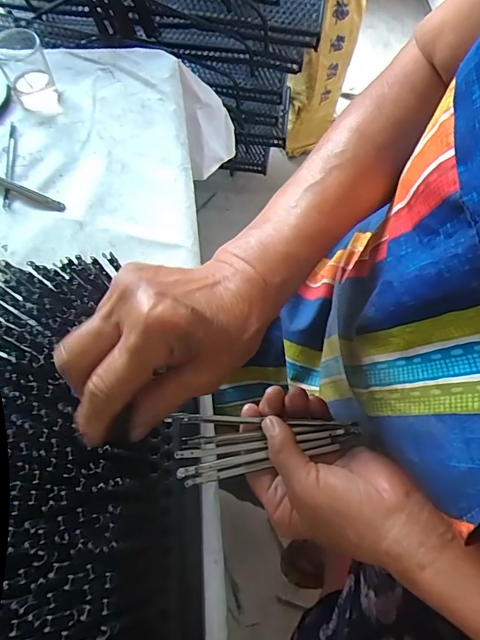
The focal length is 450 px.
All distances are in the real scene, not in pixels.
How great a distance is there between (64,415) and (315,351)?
0.23 metres

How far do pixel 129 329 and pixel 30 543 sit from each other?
0.437 feet

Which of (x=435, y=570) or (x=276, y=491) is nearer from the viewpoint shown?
(x=435, y=570)

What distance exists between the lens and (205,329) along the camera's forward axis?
0.745ft

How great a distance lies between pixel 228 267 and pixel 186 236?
24.8 cm

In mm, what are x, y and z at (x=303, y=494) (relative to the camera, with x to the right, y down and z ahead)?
(38, 105, 271)

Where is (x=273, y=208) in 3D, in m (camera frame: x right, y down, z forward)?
(0.022, -0.073, 0.288)

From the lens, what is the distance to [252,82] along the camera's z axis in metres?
0.92

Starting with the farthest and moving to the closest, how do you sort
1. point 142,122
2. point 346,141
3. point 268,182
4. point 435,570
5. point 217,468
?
point 268,182 → point 142,122 → point 217,468 → point 346,141 → point 435,570

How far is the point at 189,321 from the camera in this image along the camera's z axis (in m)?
0.22

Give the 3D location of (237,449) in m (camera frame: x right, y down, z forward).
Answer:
(-0.002, 0.091, 0.318)

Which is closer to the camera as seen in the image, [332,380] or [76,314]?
[76,314]

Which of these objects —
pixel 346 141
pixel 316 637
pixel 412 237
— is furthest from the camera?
pixel 316 637

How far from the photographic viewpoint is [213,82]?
915 mm

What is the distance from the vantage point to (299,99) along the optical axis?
43.63 inches

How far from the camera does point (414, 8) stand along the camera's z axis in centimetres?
154.7

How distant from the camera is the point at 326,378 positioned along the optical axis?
382 millimetres

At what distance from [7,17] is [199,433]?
0.89 m

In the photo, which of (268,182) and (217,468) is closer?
(217,468)

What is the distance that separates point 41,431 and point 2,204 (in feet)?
1.19

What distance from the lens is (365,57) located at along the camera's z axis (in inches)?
58.25

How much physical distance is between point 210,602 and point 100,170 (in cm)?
46.8

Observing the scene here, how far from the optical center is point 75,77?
61.9 centimetres
